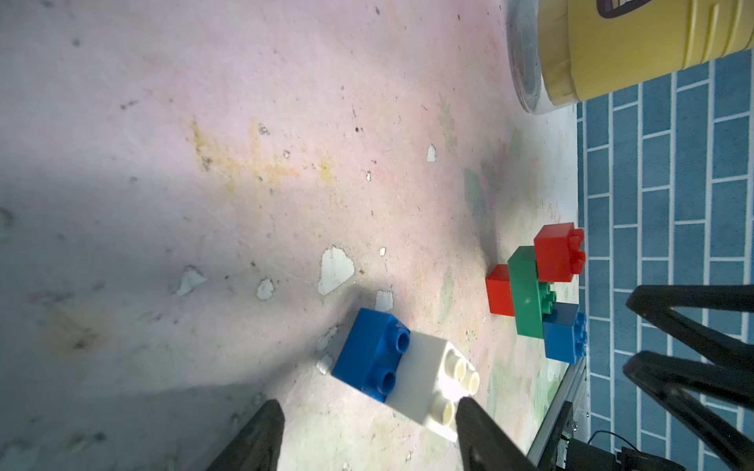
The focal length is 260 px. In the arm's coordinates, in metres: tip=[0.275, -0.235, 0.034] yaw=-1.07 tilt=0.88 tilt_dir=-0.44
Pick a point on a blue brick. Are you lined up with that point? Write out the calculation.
Blue brick: pixel (368, 350)
Where the gripper would land if it went straight down: (343, 387)
Gap right in the picture ≈ 0.010 m
Gap up in the picture ≈ 0.012 m
Picture right, in the arm's axes = (cos(yaw), sin(yaw)) = (cos(-1.07), sin(-1.07)) = (0.480, -0.877)
Picture up, in the arm's axes = (-sin(yaw), cos(yaw)) = (0.877, 0.480)
Move = gap right × picture right + gap up × picture up = 0.010 × (0.480, -0.877) + 0.012 × (0.877, 0.480) = (0.015, -0.003) m
Target = tip + move = (0.275, -0.235) + (0.015, -0.003) = (0.290, -0.238) m
Distance to move = √(0.015² + (-0.003)²) = 0.015 m
Lined up (within 0.02 m)? 0.015 < 0.02, so yes
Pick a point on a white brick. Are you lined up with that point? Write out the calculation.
White brick: pixel (429, 367)
Where the gripper would land if it went straight down: (343, 387)
Gap right in the picture ≈ 0.024 m
Gap up in the picture ≈ 0.006 m
Picture right, in the arm's axes = (cos(yaw), sin(yaw)) = (cos(-1.07), sin(-1.07)) = (0.480, -0.877)
Picture up, in the arm's axes = (-sin(yaw), cos(yaw)) = (0.877, 0.480)
Move = gap right × picture right + gap up × picture up = 0.024 × (0.480, -0.877) + 0.006 × (0.877, 0.480) = (0.017, -0.018) m
Target = tip + move = (0.275, -0.235) + (0.017, -0.018) = (0.292, -0.253) m
Distance to move = √(0.017² + (-0.018)²) = 0.025 m
Lined up (within 0.02 m)? 0.025 ≥ 0.02, so no
